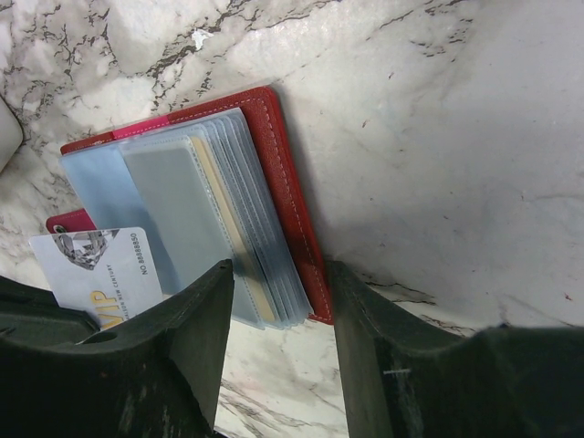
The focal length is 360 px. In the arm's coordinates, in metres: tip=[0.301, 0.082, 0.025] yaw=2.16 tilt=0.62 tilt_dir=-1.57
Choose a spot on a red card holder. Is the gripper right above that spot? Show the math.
Red card holder: at (258, 102)
Spot straight below the gripper: (280, 268)
Gap right in the picture ≈ -0.009 m
Gap up in the picture ≈ 0.065 m
Picture right, in the arm's axes = (cos(yaw), sin(yaw)) = (cos(2.16), sin(2.16)) = (-0.556, 0.831)
Picture up, in the arm's axes = (-sin(yaw), cos(yaw)) = (-0.831, -0.556)
Move = gap right × picture right + gap up × picture up = -0.009 × (-0.556, 0.831) + 0.065 × (-0.831, -0.556) = (-0.049, -0.044) m
New position = tip + move = (0.301, 0.082) + (-0.049, -0.044) = (0.252, 0.038) m
Distance to move = √((-0.049)² + (-0.044)²) = 0.066 m
Lined up (within 0.02 m)? 0.066 ≥ 0.02, so no
